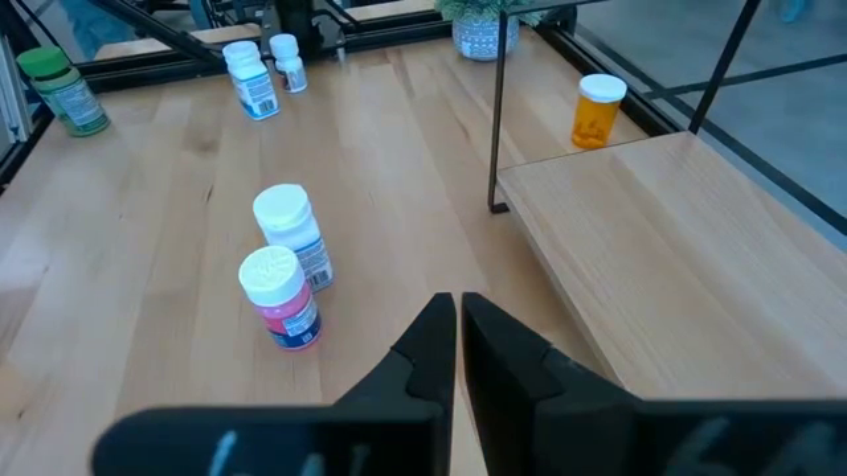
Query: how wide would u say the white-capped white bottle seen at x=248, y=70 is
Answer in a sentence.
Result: From the image, the width of the white-capped white bottle seen at x=248, y=70 is estimated at 4.1 centimetres.
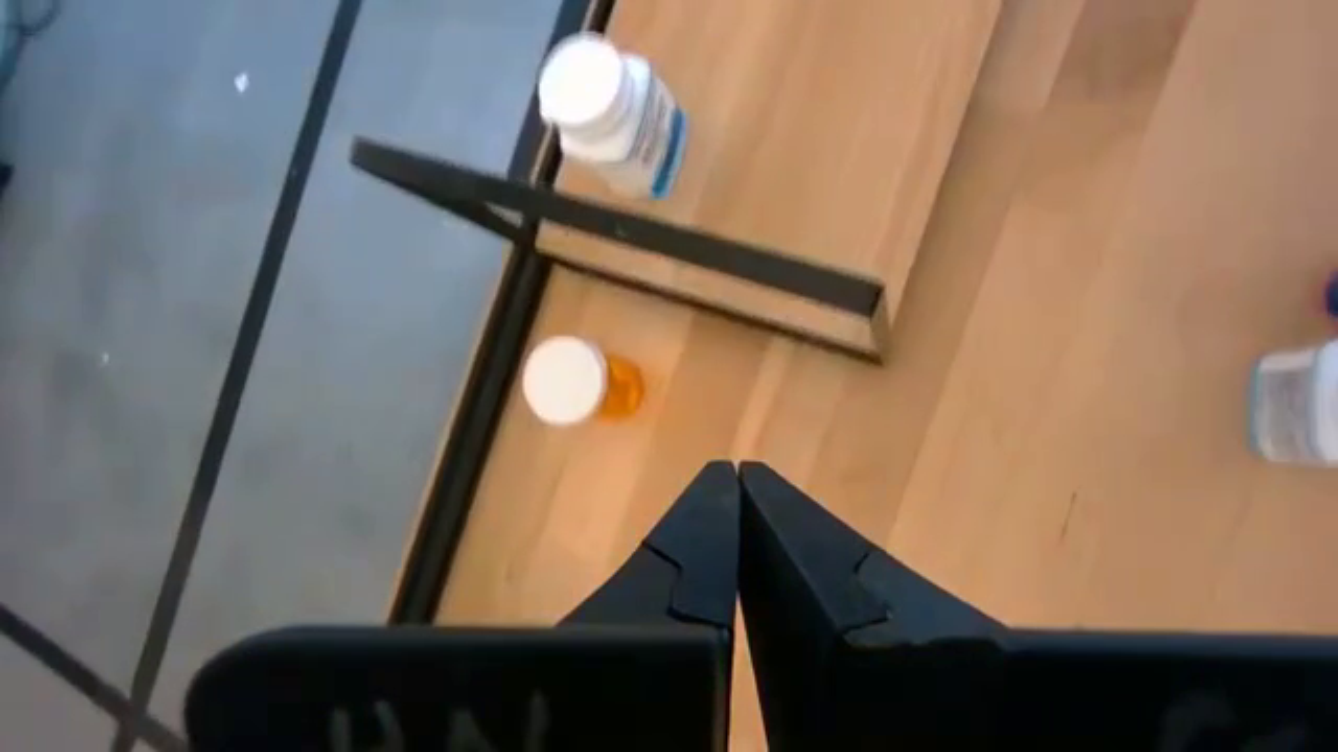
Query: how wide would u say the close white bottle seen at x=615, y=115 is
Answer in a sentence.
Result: From the image, the width of the close white bottle seen at x=615, y=115 is estimated at 5.0 centimetres.
